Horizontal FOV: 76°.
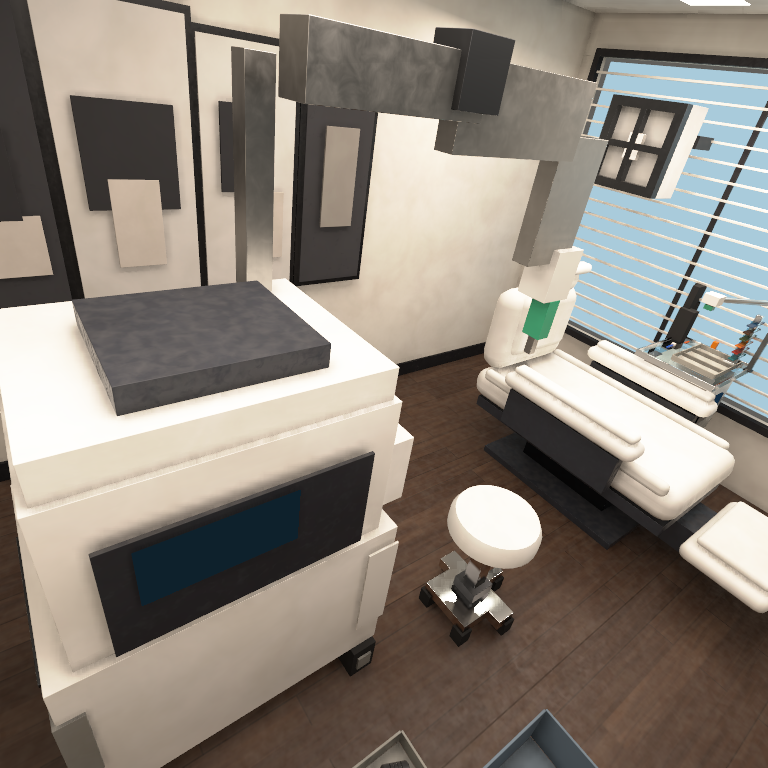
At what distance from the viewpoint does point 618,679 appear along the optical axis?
7.920 feet

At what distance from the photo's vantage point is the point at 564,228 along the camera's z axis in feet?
6.959

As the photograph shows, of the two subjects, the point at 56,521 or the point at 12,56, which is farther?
the point at 12,56

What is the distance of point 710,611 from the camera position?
9.293 ft

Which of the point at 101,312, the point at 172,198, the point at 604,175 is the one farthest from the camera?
the point at 604,175

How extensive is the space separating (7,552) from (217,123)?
2494 mm

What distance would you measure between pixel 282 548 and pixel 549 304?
5.269 ft

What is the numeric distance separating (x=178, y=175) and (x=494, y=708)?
305.8cm

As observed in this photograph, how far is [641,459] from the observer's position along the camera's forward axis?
287.5 cm

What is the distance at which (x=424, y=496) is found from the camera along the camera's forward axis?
3306 mm

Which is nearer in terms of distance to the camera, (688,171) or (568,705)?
(568,705)

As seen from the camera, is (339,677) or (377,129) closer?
(339,677)

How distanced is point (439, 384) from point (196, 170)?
272.3cm

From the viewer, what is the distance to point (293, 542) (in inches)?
58.99

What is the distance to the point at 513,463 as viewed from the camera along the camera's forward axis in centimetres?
365.9

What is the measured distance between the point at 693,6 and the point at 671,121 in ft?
2.527

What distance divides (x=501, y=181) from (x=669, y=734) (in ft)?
12.629

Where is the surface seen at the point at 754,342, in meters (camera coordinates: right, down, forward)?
(2.698, -0.302, 3.571)

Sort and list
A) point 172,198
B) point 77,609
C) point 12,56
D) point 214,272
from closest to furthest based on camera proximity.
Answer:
point 77,609 < point 12,56 < point 172,198 < point 214,272

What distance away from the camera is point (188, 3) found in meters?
2.338

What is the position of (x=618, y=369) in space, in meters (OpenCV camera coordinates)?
(1.711, -0.106, 3.578)

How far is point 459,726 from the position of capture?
213.7 centimetres

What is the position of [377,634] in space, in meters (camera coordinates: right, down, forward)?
(-0.032, 1.246, 2.440)
